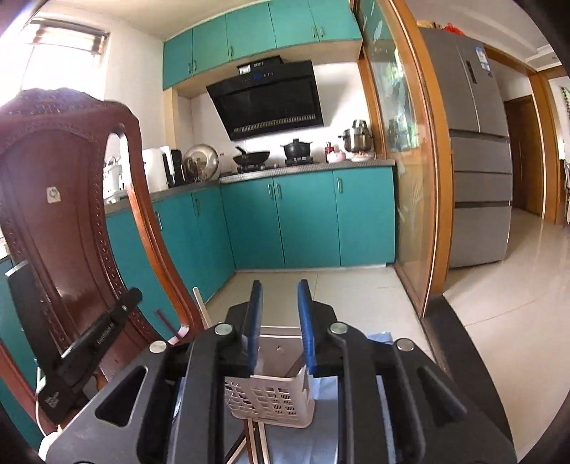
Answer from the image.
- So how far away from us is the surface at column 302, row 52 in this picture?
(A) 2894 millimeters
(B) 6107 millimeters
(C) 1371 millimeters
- (C)
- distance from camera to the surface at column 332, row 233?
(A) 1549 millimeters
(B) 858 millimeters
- (A)
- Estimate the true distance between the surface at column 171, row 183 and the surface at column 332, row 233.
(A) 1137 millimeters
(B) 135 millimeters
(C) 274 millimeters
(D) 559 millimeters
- (A)
